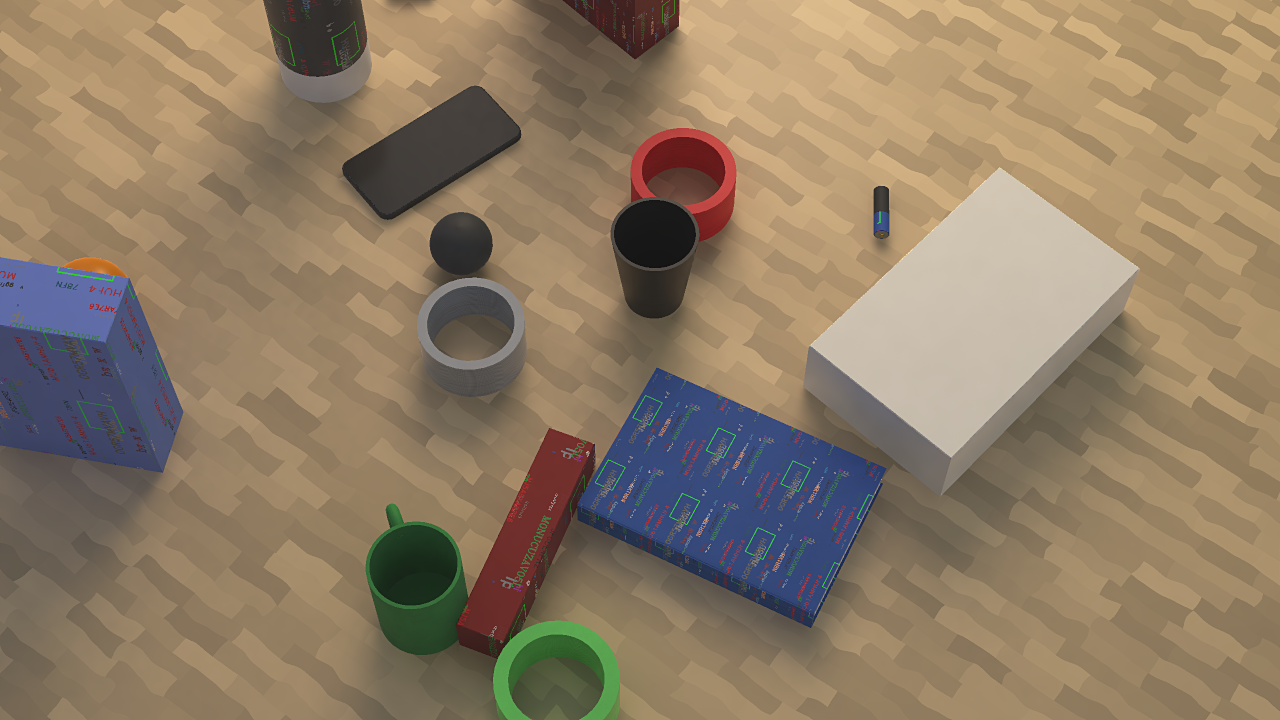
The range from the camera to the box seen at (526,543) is 1.65 m.
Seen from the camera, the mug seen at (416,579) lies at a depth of 1.68 m.
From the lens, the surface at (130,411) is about 1.64 m away.
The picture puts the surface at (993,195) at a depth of 1.79 m.
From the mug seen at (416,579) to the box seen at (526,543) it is 0.10 m.
